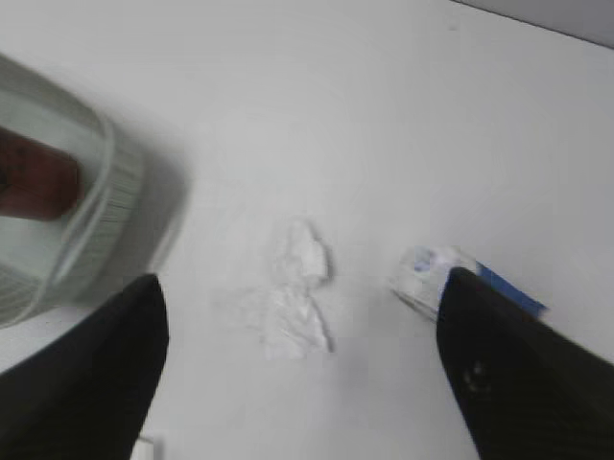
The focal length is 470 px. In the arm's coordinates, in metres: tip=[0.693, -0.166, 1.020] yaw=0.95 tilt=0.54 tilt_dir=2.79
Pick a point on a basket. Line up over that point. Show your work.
Basket: pixel (111, 207)
Where the gripper would land: (348, 274)
Error right in the picture ≈ -0.160 m
Error up in the picture ≈ 0.049 m
Picture right, in the arm's axes = (cos(yaw), sin(yaw)) = (cos(0.95), sin(0.95)) = (0.582, 0.813)
Picture up, in the arm's axes = (-sin(yaw), cos(yaw)) = (-0.813, 0.582)
Move = error right × picture right + error up × picture up = -0.160 × (0.582, 0.813) + 0.049 × (-0.813, 0.582) = (-0.133, -0.102) m
Target = tip + move = (0.693, -0.166) + (-0.133, -0.102) = (0.560, -0.268) m
Distance to move = √((-0.133)² + (-0.102)²) = 0.168 m
Lined up before moving (within 0.02 m)? 0.168 ≥ 0.02, so no
